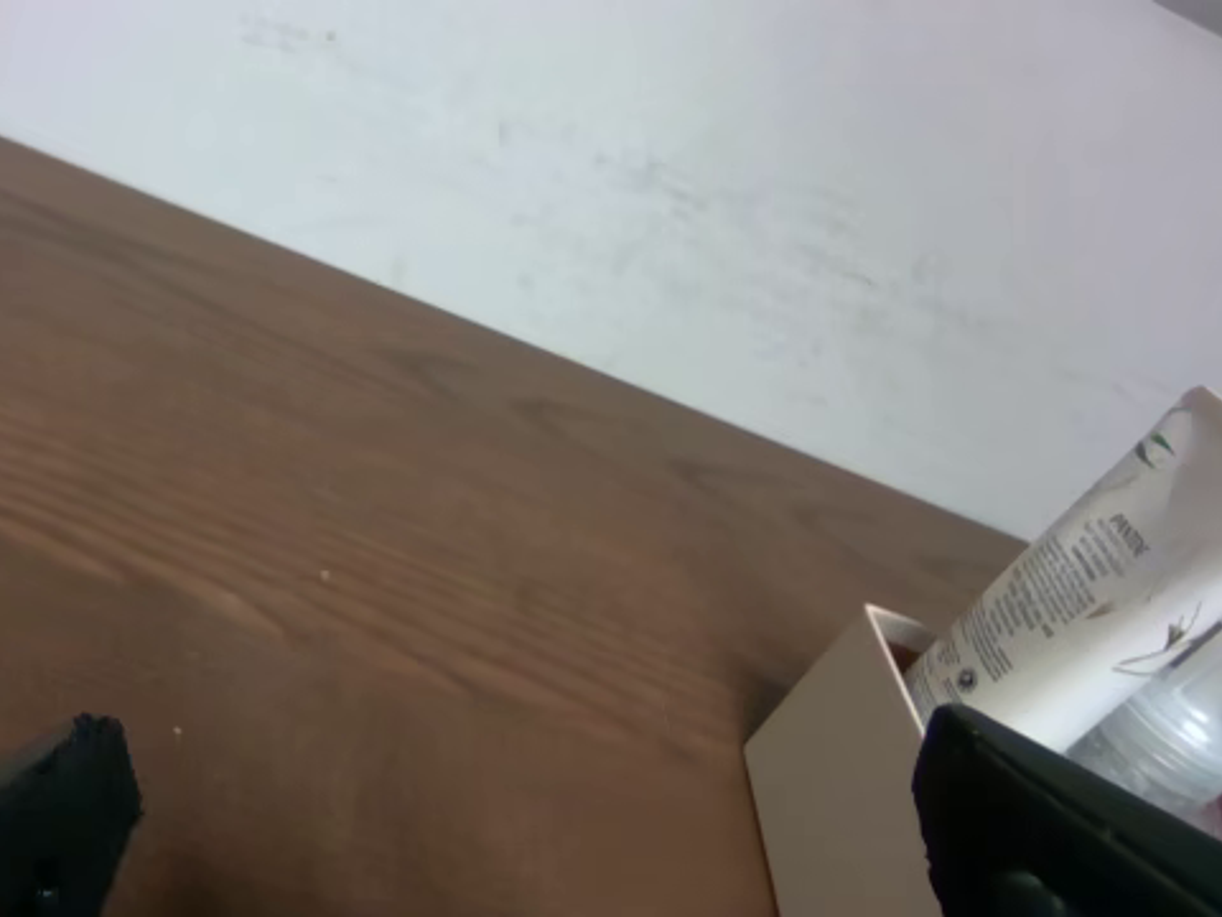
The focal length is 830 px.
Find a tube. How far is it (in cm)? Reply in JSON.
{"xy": [1192, 520], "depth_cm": 22.4}
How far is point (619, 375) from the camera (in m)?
0.636
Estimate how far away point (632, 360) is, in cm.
62.9
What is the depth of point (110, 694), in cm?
26.8
